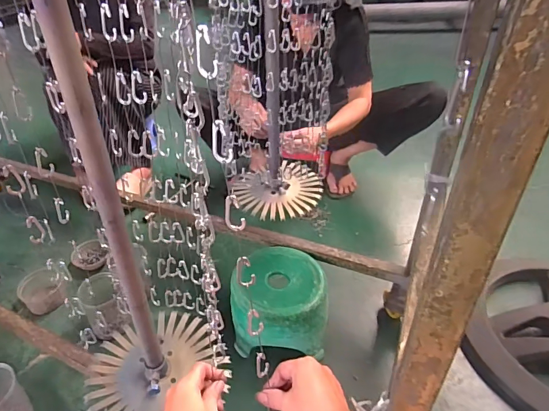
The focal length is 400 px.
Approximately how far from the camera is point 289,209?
902 mm

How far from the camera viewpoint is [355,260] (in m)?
0.958

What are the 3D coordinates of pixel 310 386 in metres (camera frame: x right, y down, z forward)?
(0.033, 0.191, 0.452)

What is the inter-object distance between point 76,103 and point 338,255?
2.479ft

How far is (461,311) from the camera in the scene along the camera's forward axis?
0.297 metres

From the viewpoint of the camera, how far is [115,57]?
1.300 ft

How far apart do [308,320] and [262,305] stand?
0.321ft

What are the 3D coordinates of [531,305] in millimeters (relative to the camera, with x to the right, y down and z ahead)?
(613, 237, 1118)

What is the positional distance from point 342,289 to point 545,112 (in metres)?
0.980

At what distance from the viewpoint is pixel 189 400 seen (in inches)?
17.78

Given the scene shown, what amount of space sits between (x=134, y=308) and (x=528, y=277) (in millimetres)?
1082

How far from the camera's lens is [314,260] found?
3.151ft

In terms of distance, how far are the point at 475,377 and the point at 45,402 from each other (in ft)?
3.010

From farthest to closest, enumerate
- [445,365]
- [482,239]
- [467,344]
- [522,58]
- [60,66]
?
[467,344], [445,365], [60,66], [482,239], [522,58]

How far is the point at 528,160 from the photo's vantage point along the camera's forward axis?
0.220m

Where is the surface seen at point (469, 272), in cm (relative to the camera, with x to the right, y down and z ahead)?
(11.7, 4.0, 27.4)

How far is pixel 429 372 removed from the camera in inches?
13.57

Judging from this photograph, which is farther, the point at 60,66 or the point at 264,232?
the point at 264,232

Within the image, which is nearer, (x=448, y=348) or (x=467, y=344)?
(x=448, y=348)

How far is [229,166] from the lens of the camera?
0.858 metres

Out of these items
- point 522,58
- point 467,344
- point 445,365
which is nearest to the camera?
point 522,58

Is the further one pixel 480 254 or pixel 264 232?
pixel 264 232

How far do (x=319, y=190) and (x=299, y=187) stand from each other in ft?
0.154
